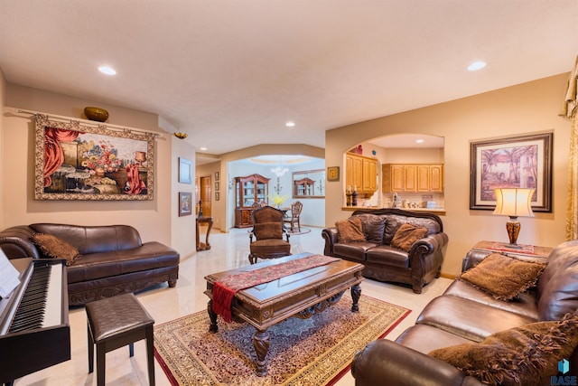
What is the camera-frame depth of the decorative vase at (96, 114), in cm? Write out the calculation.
Opposite edges: (83, 112), (109, 116)
Physical size across the line of sight ≈ 37.9 cm
Size in the image = √((109 - 83)² + (116 - 112)²) = 26 px
Focal length ≈ 240 px
Distance from the camera = focal length · physical size / size in the image = 240 · 37.9 / 26 = 349.8 cm
